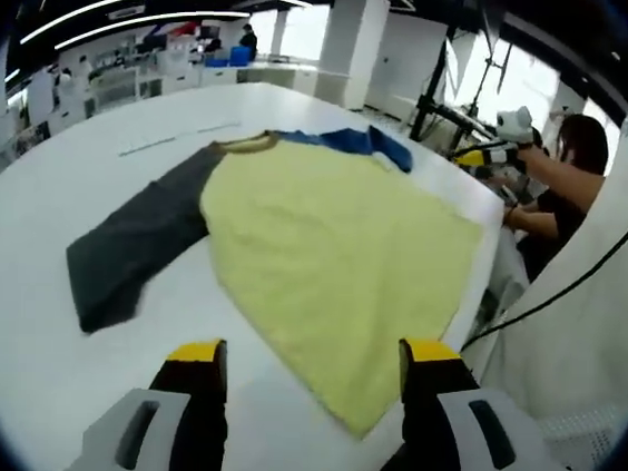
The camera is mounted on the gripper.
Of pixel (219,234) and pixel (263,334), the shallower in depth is pixel (263,334).
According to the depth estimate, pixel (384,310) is two hundred two millimetres from the camera.
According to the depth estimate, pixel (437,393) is sixty-two millimetres from the camera.
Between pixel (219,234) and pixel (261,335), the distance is one hundred fourteen millimetres.
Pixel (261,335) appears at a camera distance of one hundred sixty-nine millimetres.
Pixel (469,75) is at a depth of two thousand seven hundred ninety-five millimetres.
